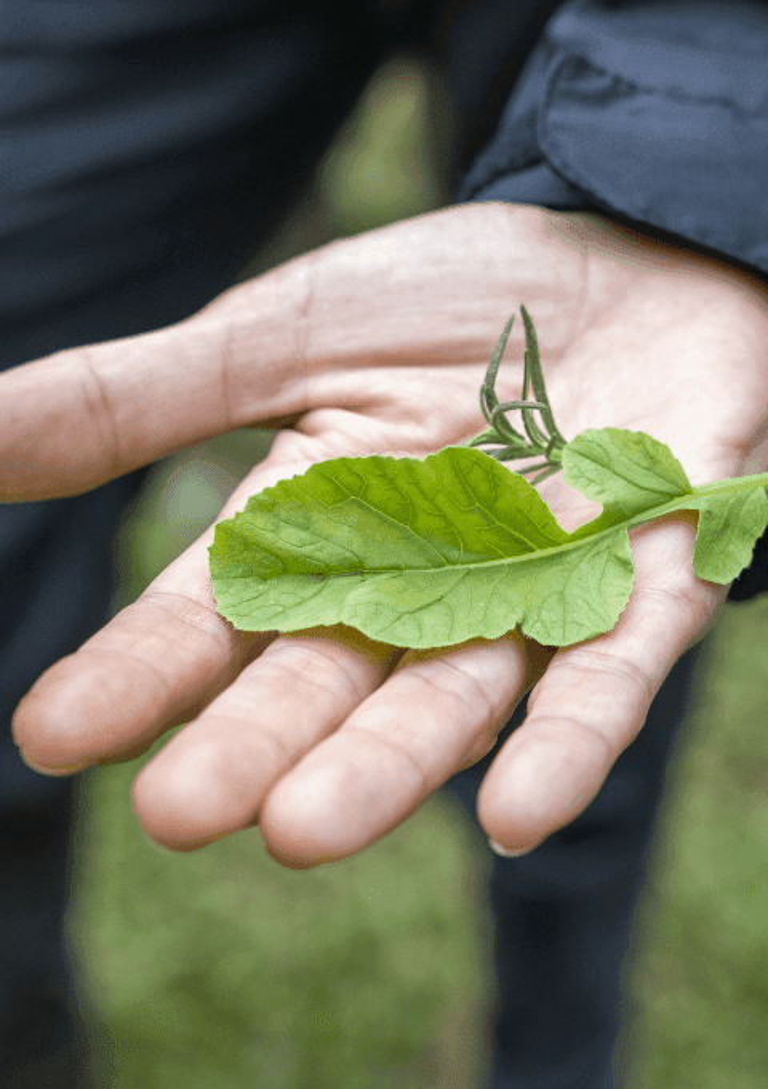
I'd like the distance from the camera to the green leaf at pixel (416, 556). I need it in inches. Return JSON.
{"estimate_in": 10}
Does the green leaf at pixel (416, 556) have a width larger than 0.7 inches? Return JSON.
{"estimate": true}
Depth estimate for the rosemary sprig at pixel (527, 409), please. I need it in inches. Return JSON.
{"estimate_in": 11}
